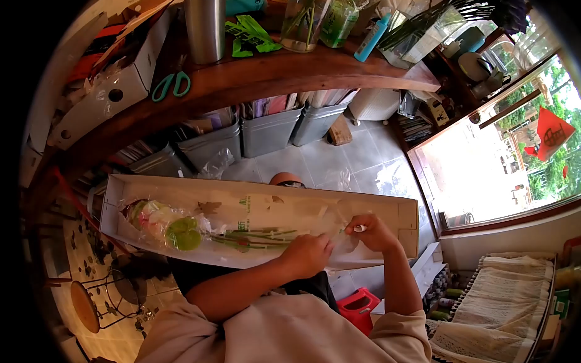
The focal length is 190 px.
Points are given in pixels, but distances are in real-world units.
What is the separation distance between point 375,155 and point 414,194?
0.459 meters

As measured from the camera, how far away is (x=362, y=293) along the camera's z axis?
3.127 feet

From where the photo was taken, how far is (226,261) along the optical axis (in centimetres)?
42.9

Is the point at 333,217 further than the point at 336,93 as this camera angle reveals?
No

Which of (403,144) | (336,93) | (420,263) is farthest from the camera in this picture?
(403,144)

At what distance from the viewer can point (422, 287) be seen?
931 millimetres

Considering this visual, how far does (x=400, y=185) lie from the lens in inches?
52.81

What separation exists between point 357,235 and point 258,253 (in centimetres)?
26.1

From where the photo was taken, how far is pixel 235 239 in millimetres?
483

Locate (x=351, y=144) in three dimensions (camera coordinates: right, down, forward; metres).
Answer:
(0.436, -0.270, 1.328)

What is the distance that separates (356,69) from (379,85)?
0.117 metres

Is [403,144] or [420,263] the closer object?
[420,263]

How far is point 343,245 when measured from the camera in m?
0.516

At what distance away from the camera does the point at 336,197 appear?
545mm

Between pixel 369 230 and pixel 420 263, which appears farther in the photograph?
pixel 420 263

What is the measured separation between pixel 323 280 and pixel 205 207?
16.13 inches

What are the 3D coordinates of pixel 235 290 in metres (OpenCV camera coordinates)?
(-0.112, 0.209, 0.318)

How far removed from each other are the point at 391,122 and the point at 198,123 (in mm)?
1462

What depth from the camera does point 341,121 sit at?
127.7 centimetres

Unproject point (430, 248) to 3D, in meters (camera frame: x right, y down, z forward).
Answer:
(1.050, 0.503, 1.093)

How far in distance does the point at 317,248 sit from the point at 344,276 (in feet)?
2.824

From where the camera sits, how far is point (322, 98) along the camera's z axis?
2.558ft

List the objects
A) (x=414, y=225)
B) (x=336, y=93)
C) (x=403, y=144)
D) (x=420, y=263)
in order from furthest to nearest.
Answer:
(x=403, y=144) > (x=420, y=263) > (x=336, y=93) > (x=414, y=225)
